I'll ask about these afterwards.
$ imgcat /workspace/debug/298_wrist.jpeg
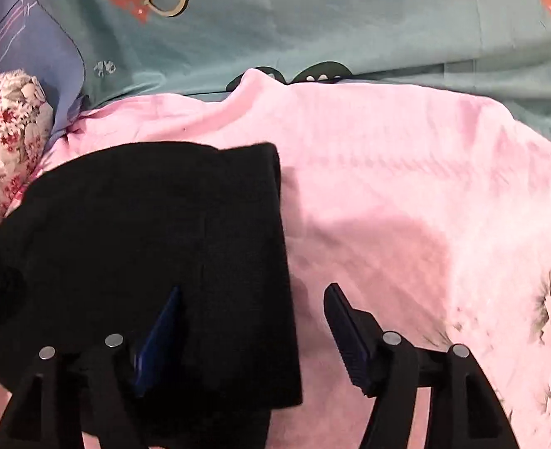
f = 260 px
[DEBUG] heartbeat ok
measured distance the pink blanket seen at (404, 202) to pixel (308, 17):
22.3 centimetres.
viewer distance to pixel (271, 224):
13.0 centimetres.
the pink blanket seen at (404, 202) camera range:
16.0 centimetres.
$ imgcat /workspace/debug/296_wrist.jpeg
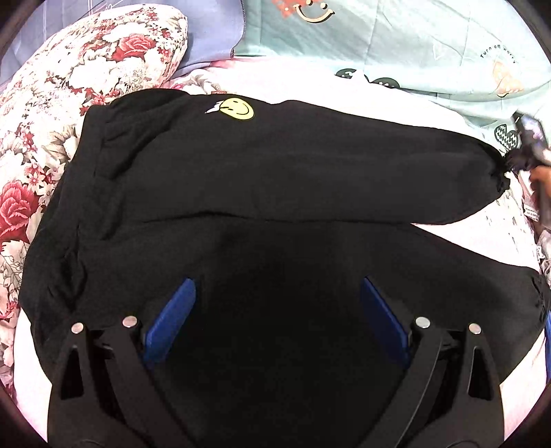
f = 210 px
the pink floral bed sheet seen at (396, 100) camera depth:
32.2 centimetres.
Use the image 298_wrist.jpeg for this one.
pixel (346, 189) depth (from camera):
17.0 centimetres.
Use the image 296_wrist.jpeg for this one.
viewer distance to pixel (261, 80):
28.2 centimetres.
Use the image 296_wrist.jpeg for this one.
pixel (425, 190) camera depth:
18.8 centimetres.
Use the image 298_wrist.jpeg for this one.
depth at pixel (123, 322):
10.9 centimetres.
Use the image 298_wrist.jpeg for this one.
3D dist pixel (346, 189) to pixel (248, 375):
12.9 centimetres.
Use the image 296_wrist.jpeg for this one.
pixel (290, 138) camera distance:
18.7 centimetres.
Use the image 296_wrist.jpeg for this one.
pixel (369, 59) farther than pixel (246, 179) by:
17.0 centimetres.
